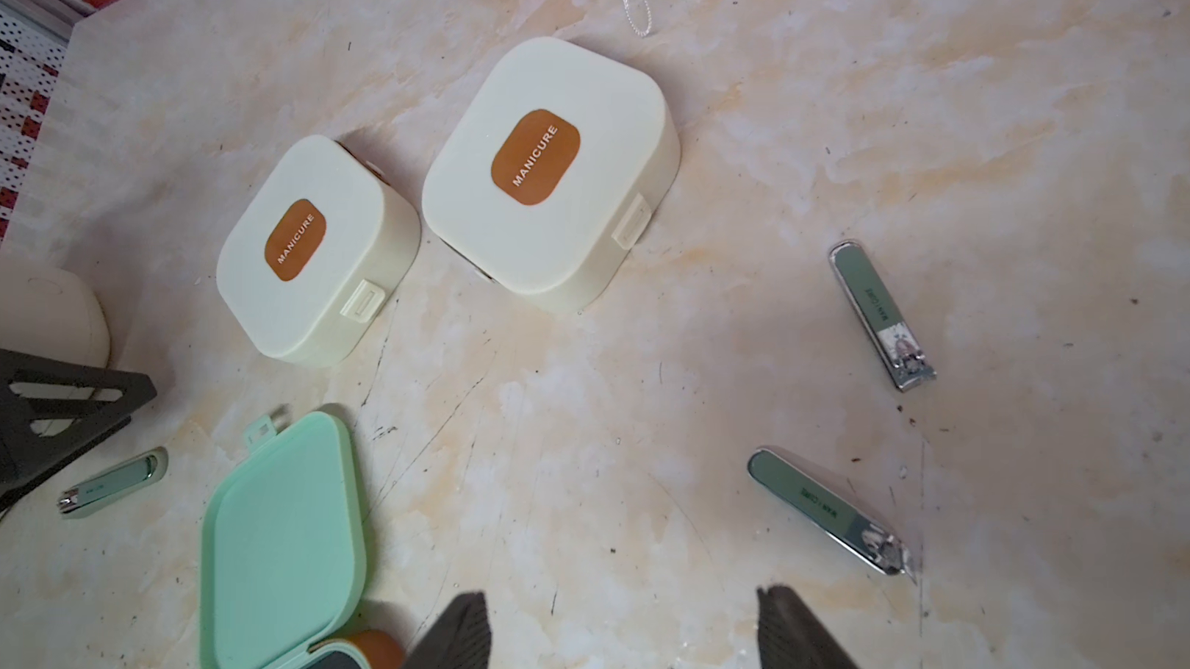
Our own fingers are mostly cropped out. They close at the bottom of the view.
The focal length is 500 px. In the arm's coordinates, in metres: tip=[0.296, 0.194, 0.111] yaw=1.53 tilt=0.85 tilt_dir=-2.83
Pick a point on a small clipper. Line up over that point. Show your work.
Small clipper: at (899, 348)
Going straight down, the gripper lands at: (718, 585)
Error right in the picture ≈ 0.072 m
Error up in the picture ≈ 0.077 m
Picture right, in the arm's axes = (cos(yaw), sin(yaw)) = (cos(1.53), sin(1.53)) = (0.041, 0.999)
Picture up, in the arm's axes = (-sin(yaw), cos(yaw)) = (-0.999, 0.041)
Move = error right · picture right + error up · picture up = 0.072 · (0.041, 0.999) + 0.077 · (-0.999, 0.041) = (-0.074, 0.075) m
Target = tip + move = (0.296, 0.194) + (-0.074, 0.075) = (0.222, 0.269) m
Distance to move = √((-0.074)² + 0.075²) = 0.105 m
Already lined up (within 0.02 m)? 0.105 ≥ 0.02, so no
